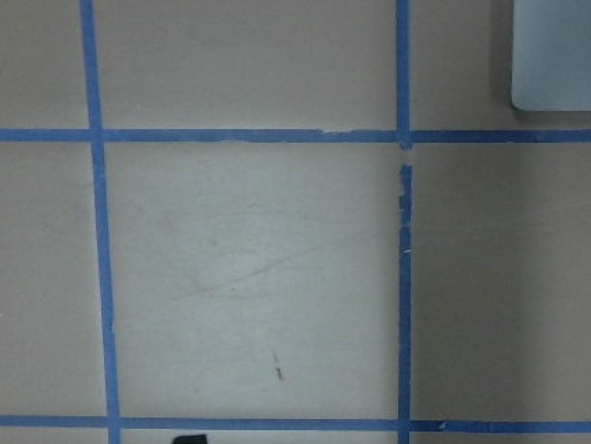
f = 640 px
<question>Let me know the depth of point <131, 207>.
A: 9.9 inches B: 20.6 inches</question>
<answer>B: 20.6 inches</answer>
<question>How far apart are point <419, 86> and point <576, 110> in real space, point to point?
A: 2.7 inches B: 4.7 inches</question>
<answer>B: 4.7 inches</answer>
<question>distance camera point <576, 110>
A: 18.5 inches B: 31.8 inches</question>
<answer>A: 18.5 inches</answer>
<question>I'd like the distance from the camera to point <419, 86>.
A: 4.9 inches B: 19.1 inches C: 2.5 inches D: 9.7 inches</question>
<answer>B: 19.1 inches</answer>
